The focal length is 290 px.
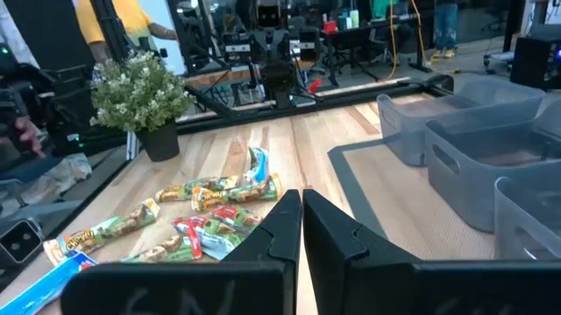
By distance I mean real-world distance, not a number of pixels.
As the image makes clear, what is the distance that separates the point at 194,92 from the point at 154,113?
20.7 cm

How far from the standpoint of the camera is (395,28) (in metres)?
3.90

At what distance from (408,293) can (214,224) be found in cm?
33.0

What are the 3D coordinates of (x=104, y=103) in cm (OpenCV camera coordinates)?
(-31.8, -9.4, 51.8)

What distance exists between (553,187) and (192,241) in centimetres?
35.8

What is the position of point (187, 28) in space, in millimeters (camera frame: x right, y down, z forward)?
(-584, -812, 1817)

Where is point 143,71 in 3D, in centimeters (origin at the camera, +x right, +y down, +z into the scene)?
(-24.4, -15.2, 51.3)

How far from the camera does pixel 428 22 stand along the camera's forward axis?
420.8cm

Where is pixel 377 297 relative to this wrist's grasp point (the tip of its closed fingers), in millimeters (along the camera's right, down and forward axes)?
(6, 6, -61)

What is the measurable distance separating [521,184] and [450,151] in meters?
0.07

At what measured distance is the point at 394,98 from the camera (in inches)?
28.59

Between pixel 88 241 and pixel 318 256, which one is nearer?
pixel 318 256

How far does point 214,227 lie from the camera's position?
34.2cm

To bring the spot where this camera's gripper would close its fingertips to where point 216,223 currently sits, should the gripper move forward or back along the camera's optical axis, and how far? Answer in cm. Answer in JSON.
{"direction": "forward", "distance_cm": 24.0}

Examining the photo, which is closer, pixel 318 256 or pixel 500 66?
pixel 318 256

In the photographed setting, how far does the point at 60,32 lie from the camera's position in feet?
9.00

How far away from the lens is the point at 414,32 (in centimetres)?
411.4

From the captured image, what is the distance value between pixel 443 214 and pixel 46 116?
88.7cm

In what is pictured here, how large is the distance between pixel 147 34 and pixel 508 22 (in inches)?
168.90

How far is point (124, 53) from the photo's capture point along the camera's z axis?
660 mm

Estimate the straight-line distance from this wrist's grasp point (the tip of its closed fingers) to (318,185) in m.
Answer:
0.32

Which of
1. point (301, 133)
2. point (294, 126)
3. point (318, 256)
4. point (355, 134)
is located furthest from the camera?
point (294, 126)

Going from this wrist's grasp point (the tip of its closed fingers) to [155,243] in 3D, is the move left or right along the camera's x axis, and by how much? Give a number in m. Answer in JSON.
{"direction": "left", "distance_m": 0.168}

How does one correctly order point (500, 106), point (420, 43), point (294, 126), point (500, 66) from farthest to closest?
point (420, 43) → point (500, 66) → point (294, 126) → point (500, 106)

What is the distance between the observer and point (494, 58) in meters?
3.69

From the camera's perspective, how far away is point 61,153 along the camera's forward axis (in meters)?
0.77
